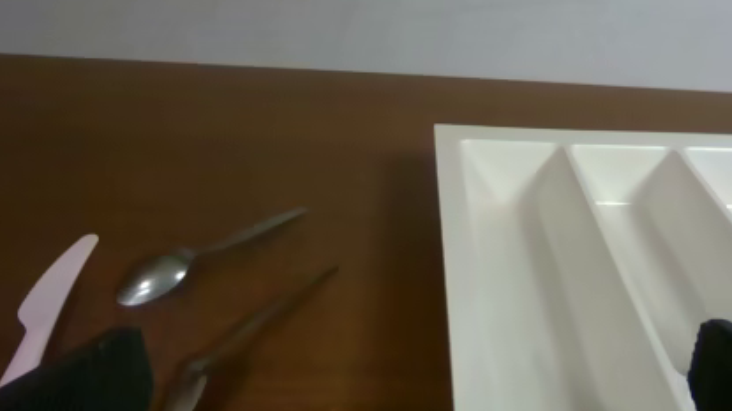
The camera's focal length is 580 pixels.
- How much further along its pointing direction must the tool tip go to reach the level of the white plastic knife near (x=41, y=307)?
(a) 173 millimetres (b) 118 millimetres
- a
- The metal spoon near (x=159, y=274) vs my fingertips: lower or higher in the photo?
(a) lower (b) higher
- b
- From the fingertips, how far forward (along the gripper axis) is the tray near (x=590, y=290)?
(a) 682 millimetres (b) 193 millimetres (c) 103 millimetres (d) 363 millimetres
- b
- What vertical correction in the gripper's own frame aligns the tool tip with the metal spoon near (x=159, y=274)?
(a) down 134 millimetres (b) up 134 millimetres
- a
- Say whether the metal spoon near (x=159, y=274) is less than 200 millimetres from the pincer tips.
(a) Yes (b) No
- b
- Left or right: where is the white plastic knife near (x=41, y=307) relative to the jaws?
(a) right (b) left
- b
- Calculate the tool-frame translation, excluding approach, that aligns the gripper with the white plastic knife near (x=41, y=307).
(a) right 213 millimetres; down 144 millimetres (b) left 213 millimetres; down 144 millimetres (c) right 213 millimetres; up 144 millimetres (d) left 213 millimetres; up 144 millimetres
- b
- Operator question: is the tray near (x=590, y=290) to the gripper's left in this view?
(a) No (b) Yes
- a
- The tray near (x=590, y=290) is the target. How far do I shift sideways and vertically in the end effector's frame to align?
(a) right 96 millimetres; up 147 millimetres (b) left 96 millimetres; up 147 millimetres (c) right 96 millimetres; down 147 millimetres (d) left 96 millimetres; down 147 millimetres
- c
